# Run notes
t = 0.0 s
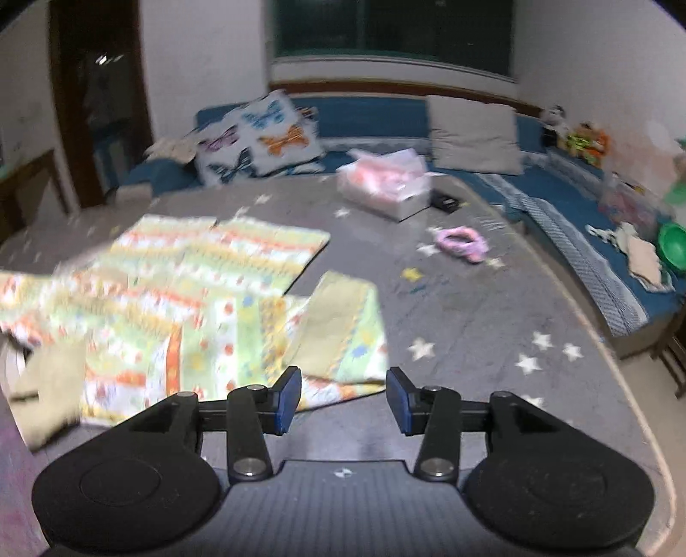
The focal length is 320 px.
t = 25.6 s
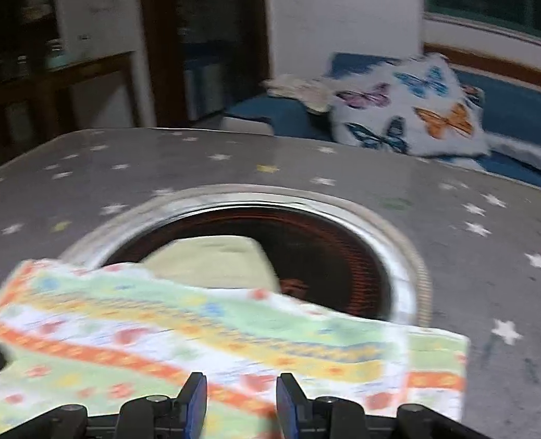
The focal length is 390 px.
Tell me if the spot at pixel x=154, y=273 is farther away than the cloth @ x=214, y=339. yes
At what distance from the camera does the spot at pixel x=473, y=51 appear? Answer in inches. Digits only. 75.5
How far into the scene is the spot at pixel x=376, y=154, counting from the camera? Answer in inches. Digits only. 20.8
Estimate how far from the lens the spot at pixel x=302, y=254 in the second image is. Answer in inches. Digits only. 12.6
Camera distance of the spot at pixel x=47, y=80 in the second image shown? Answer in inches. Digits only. 71.2
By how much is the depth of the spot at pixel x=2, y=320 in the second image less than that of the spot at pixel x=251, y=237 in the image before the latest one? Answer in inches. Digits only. 7.2
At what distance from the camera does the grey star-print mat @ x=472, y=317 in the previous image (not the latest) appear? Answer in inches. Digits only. 11.7
